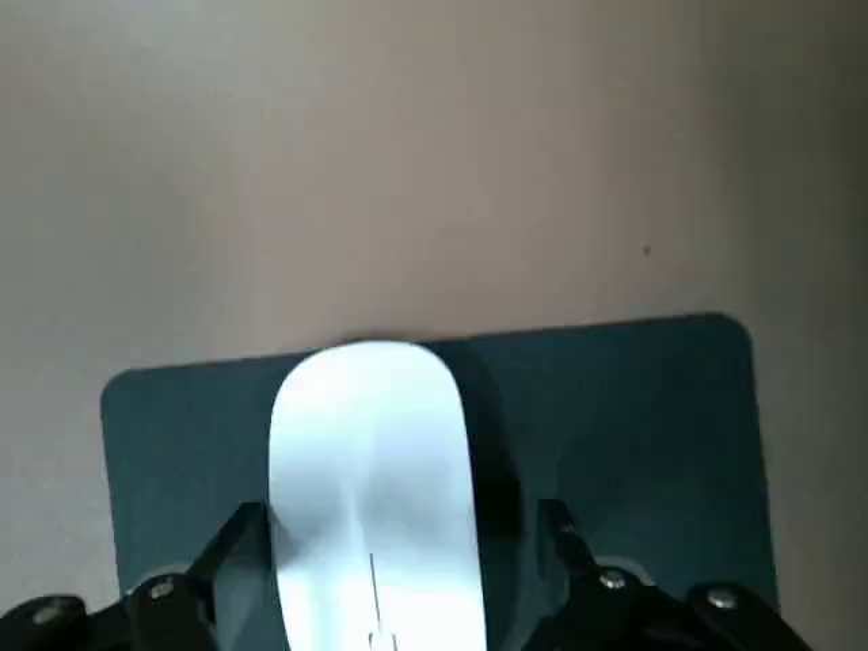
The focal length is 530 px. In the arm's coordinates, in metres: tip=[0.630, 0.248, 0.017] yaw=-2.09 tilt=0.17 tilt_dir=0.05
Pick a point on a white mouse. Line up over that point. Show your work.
White mouse: at (373, 476)
Spot straight below the gripper: (407, 511)
Error right in the picture ≈ -0.007 m
Error up in the picture ≈ 0.013 m
Picture right, in the arm's axes = (cos(yaw), sin(yaw)) = (cos(-2.09), sin(-2.09)) = (-0.496, -0.868)
Picture up, in the arm's axes = (-sin(yaw), cos(yaw)) = (0.868, -0.496)
Move = error right × picture right + error up × picture up = -0.007 × (-0.496, -0.868) + 0.013 × (0.868, -0.496) = (0.015, 0.000) m
New position = tip + move = (0.630, 0.248) + (0.015, 0.000) = (0.645, 0.248) m
Length of the move = √(0.015² + 0.000²) = 0.015 m
Lined up before moving (within 0.02 m)? 0.015 < 0.02, so yes
